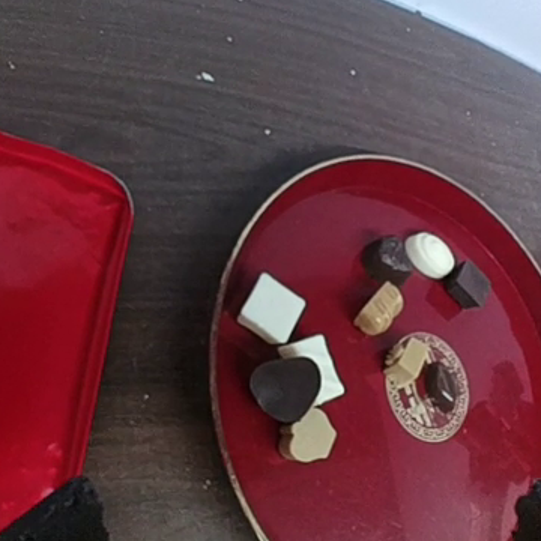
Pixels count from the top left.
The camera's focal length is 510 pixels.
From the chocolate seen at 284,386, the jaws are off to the right as seen in the photo.
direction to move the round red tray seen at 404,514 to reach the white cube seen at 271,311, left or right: left
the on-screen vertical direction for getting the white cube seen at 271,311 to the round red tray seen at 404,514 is down
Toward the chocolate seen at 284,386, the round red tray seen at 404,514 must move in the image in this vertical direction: up.
